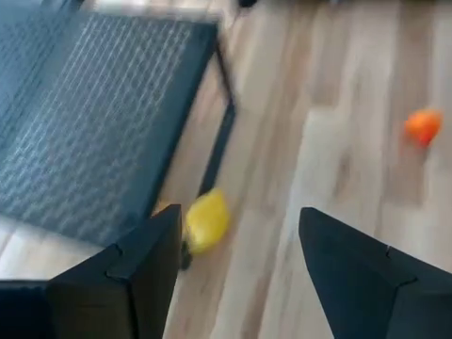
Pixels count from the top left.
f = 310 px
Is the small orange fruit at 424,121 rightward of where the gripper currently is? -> Yes
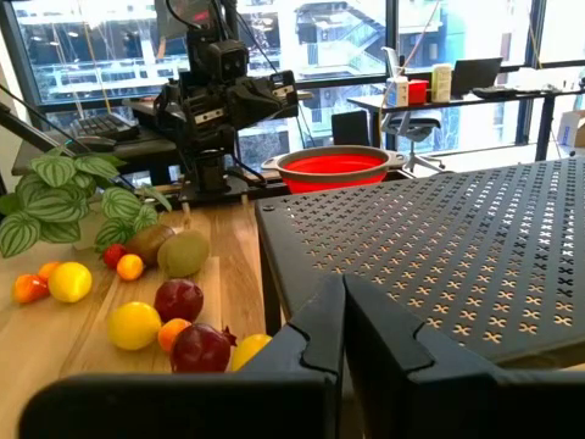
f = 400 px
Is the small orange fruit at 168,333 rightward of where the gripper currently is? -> No
